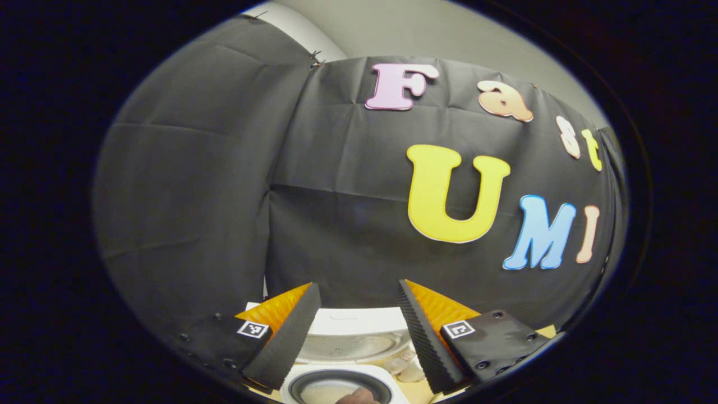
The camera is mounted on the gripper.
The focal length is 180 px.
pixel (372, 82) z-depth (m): 0.640
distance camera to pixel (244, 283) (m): 0.599
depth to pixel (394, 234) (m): 0.584
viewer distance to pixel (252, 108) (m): 0.538
